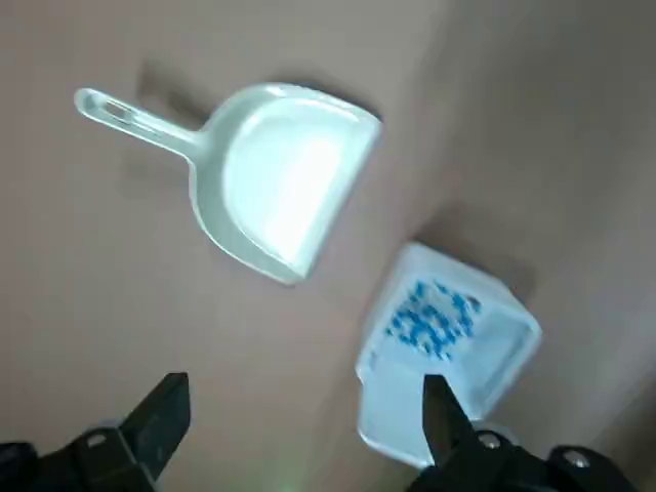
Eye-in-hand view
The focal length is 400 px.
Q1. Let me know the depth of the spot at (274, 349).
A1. The depth is 56.7 centimetres.

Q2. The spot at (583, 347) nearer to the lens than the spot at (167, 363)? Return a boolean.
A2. True

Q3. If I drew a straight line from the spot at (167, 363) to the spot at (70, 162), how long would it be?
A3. Looks like 31.3 centimetres.

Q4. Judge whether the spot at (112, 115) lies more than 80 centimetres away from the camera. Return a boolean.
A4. False

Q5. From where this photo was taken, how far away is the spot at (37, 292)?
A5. That's 58.9 centimetres.

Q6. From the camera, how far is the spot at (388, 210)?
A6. It's about 49.2 centimetres away.

